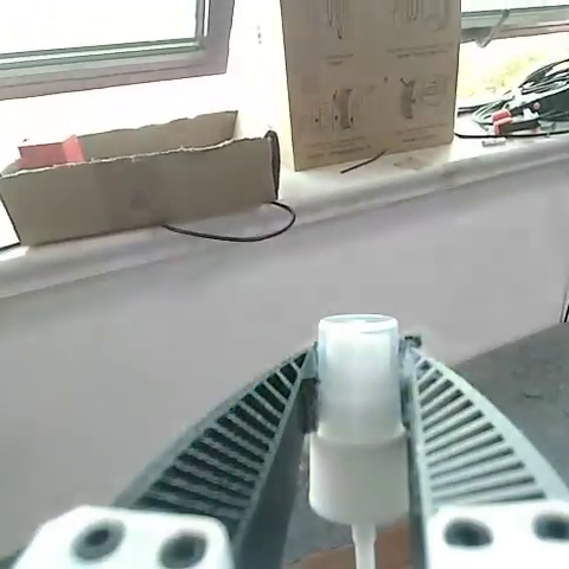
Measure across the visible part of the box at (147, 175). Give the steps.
True size ≈ 18.3 cm
Edge pixels: (2, 201), (273, 154)
Size in the image = √((273 - 2)² + (201 - 154)²) = 275 px
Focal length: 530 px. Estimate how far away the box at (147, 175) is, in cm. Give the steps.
Distance = focal length · true size / size in the image = 530 · 18.3 / 275 = 35.3 cm
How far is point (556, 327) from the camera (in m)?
0.737
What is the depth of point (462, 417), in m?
0.103
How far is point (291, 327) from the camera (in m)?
0.532
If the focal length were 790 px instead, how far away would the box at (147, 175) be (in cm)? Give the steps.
Distance = focal length · true size / size in the image = 790 · 18.3 / 275 = 52.6 cm
